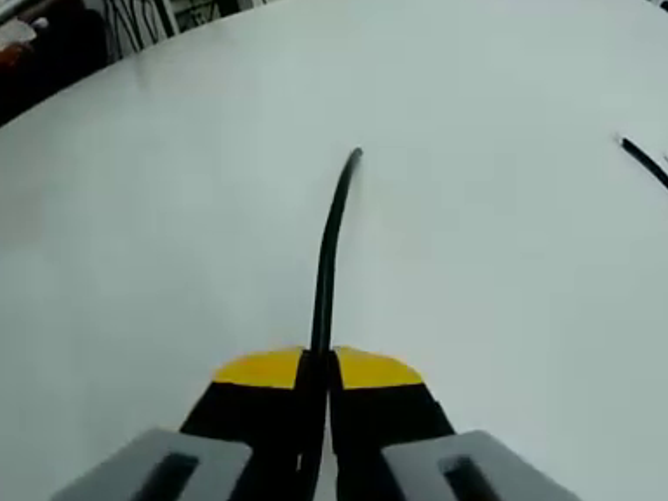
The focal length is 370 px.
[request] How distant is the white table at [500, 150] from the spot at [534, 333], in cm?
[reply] 12.5 cm
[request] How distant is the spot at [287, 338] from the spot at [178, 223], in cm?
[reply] 10.1 cm
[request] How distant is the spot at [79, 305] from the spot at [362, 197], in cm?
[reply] 18.3 cm
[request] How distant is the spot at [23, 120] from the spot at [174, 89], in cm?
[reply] 23.6 cm
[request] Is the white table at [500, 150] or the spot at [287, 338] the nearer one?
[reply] the spot at [287, 338]
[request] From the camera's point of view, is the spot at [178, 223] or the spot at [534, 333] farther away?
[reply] the spot at [178, 223]
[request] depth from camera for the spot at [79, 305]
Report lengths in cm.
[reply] 18.1 cm
